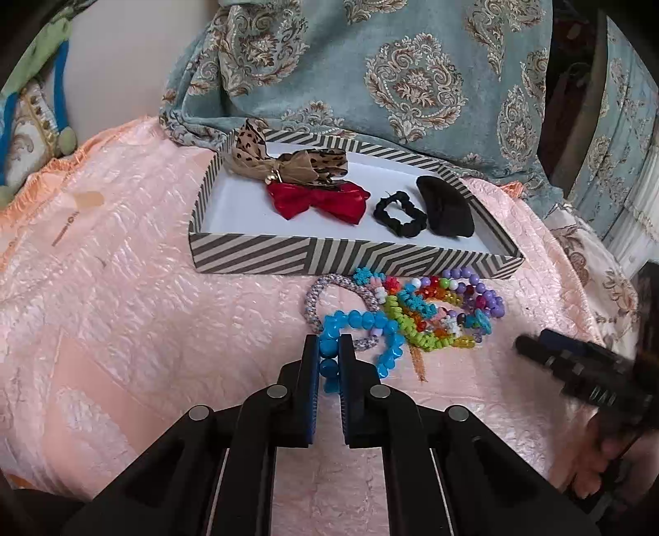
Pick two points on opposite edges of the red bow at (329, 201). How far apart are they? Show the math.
Real size ≈ 9.1 cm
Opposite edges: (271, 197), (365, 204)
Apparent size = √((365 − 271)² + (204 − 197)²) = 94 px
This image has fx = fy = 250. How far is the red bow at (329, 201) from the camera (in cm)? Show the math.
Depth = focal length × real size ÷ apparent size = 250 × 9.1 ÷ 94 = 24.2 cm
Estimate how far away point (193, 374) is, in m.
0.12
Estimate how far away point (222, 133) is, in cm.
31.6
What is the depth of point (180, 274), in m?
0.16
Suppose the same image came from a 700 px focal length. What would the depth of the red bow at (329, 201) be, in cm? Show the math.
Depth = focal length × real size ÷ apparent size = 700 × 9.1 ÷ 94 = 67.8 cm
